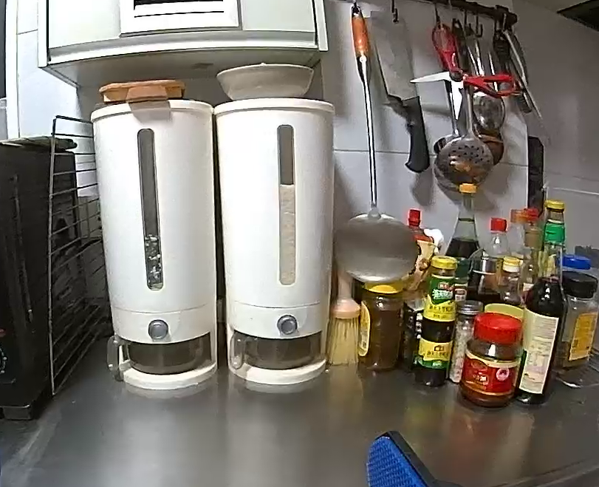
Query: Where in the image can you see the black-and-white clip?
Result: I can't spot any black-and-white clip.
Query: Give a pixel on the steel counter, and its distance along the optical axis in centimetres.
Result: <187, 462>, 43 cm
